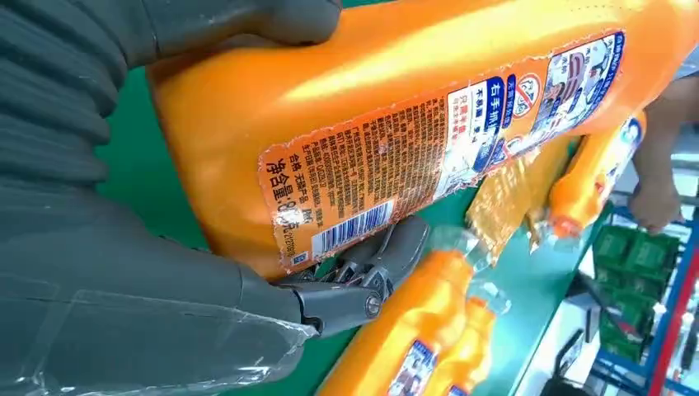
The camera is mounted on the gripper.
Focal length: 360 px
Input: Checking: how far is point (130, 174) from my camera right now? Answer in metres. Digits only.
Output: 0.2
Input: How far is point (565, 217) from me, looking through this camera? Answer in metres. Digits only.
Output: 0.5
Input: In this picture, how far from the camera is point (372, 365)? Answer in metres. Digits only.
Output: 0.3
